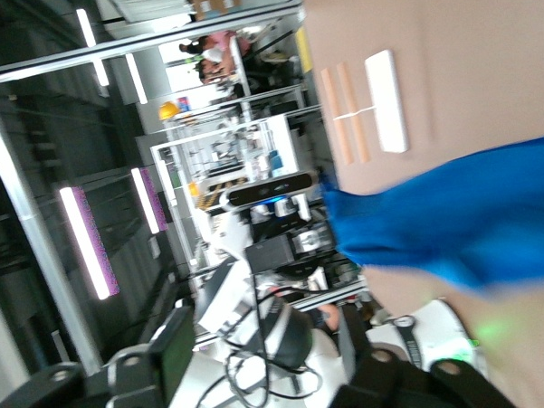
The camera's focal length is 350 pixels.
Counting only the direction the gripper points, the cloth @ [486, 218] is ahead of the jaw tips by 6 cm.
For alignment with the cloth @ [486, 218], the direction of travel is right.
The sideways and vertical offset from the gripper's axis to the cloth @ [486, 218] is 14 cm right and 4 cm up.
